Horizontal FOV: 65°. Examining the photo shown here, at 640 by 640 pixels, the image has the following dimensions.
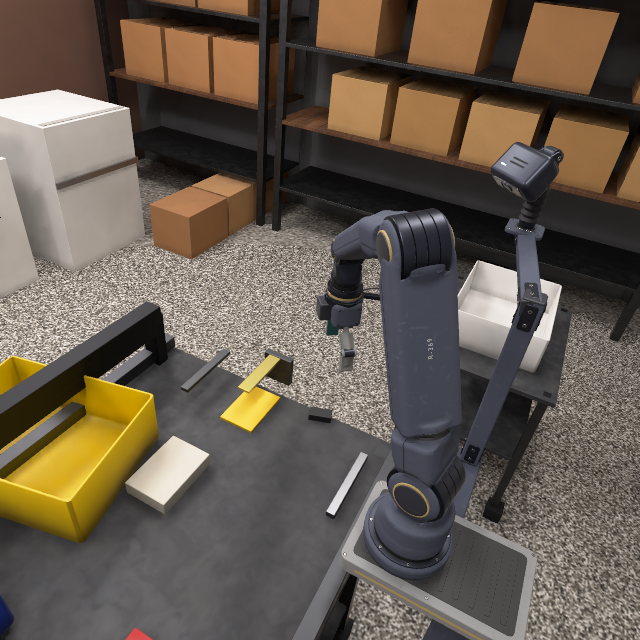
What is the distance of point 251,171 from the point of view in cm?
372.9

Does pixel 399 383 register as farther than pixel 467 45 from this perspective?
No

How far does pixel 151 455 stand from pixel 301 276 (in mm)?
2339

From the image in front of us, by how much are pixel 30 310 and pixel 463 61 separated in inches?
105.64

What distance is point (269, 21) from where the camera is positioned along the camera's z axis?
119.22 inches

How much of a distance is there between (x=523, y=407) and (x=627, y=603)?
0.720 meters

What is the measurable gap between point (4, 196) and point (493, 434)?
261.6cm

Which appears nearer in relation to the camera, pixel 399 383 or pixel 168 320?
pixel 399 383

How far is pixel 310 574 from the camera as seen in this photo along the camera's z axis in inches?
32.60

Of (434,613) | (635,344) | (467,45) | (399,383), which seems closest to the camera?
(399,383)

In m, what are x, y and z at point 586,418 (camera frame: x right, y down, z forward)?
(1.289, 0.476, 2.424)

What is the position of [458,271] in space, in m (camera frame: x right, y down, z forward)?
(0.967, -0.339, 3.499)

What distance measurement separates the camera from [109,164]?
3.014 m

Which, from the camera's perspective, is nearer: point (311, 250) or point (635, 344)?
point (635, 344)

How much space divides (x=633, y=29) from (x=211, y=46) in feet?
8.191

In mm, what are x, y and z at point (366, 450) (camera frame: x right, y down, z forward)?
(97, 273, 1049)

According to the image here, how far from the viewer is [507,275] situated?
1.939m

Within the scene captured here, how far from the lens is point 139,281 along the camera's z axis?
303.5cm

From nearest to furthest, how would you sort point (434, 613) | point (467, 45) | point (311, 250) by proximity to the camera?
point (434, 613)
point (467, 45)
point (311, 250)

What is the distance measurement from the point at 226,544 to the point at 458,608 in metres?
0.390

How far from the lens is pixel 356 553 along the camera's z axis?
727mm

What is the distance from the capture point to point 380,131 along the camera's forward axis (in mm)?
3062

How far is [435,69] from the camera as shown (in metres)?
2.707
